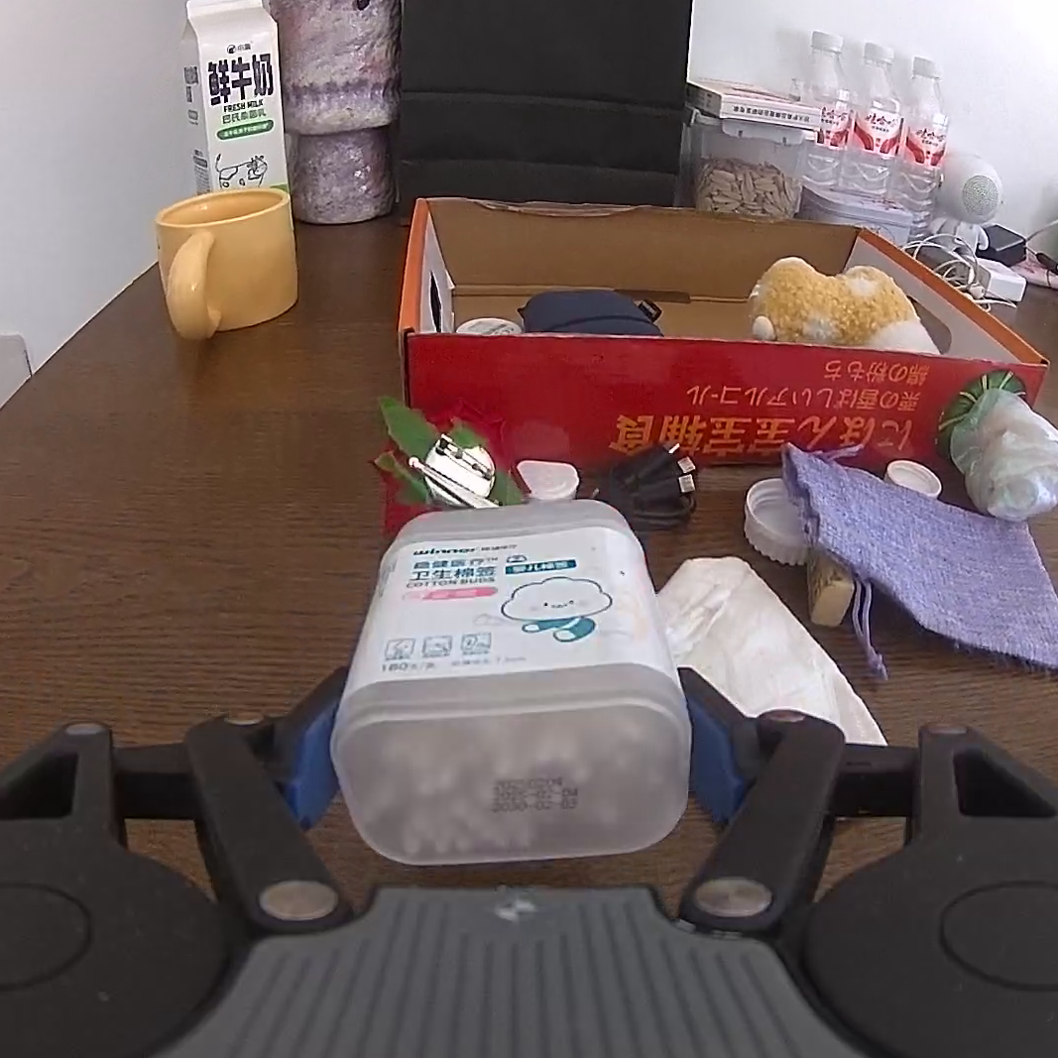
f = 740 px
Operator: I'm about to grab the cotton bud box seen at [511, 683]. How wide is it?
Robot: 54 mm.
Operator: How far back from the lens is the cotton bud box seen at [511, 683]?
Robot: 114 mm.
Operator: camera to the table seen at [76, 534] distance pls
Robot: 286 mm.
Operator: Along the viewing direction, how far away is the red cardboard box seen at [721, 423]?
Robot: 314 mm.
